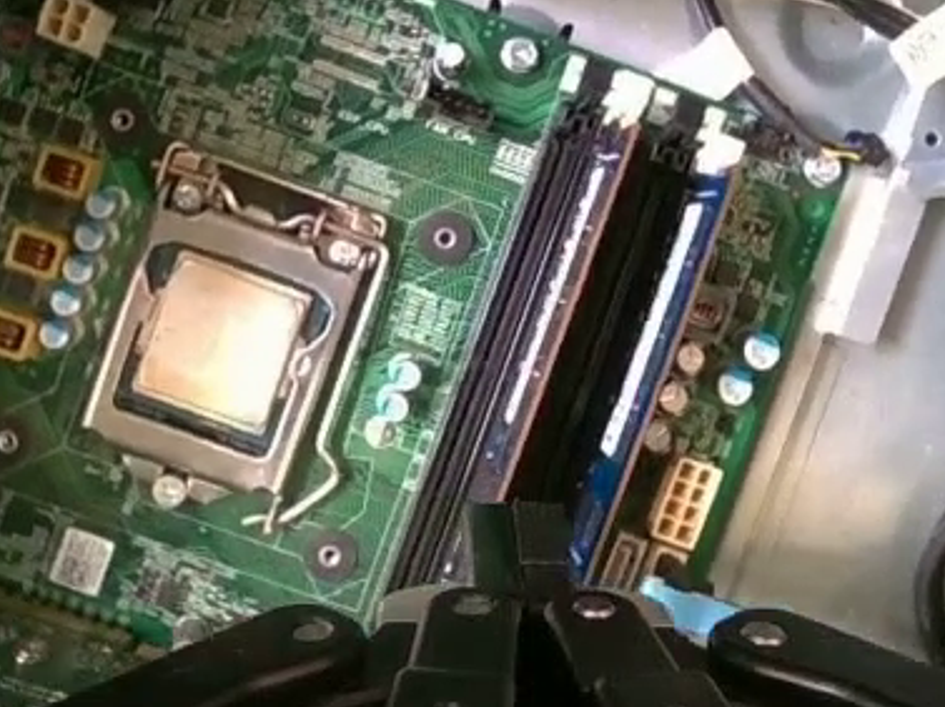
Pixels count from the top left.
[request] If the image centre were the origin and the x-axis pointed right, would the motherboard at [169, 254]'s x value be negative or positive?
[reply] Negative
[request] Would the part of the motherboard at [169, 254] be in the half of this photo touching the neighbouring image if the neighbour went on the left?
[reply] Yes
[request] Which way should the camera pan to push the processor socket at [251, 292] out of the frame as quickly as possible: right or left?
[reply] Right
